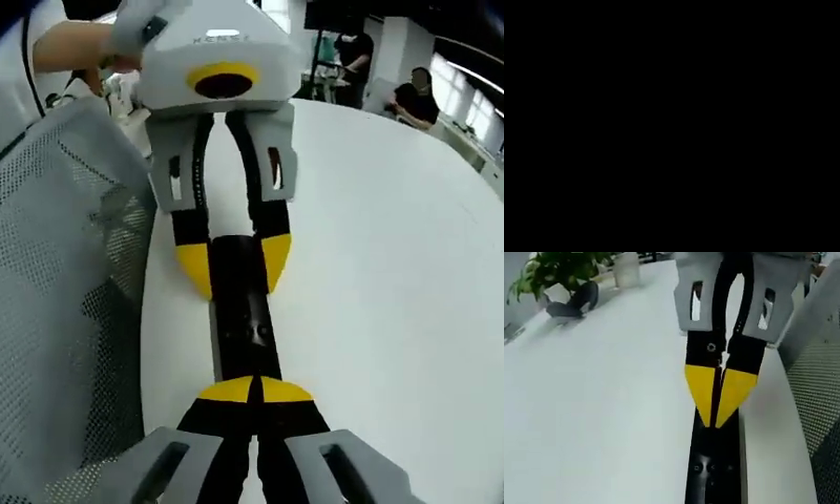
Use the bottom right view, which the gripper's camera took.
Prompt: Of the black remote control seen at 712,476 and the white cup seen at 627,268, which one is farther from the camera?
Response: The white cup

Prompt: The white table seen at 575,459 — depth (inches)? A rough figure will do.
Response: ~7in

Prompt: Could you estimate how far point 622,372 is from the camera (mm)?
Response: ~256mm

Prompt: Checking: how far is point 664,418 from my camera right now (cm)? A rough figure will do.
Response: ~18cm

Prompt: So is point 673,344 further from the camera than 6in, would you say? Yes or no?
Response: Yes

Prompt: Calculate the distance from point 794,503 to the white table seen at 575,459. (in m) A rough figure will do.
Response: ~0.20m

